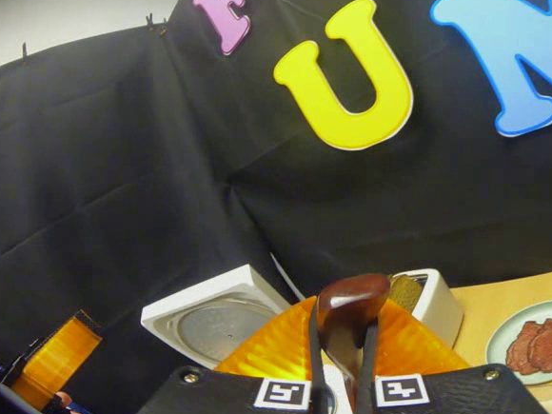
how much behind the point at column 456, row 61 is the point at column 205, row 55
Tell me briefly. Roughly 40.6 centimetres.
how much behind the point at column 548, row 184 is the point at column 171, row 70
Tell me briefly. Roughly 50.9 centimetres.
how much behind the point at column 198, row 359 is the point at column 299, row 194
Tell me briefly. Roughly 34.3 centimetres.
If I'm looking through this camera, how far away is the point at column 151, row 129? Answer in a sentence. I'd estimate 99.1 centimetres.
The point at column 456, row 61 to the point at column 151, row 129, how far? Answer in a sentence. I get 96.1 centimetres.
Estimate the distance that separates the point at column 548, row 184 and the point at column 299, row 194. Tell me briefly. 59.6 centimetres or so.
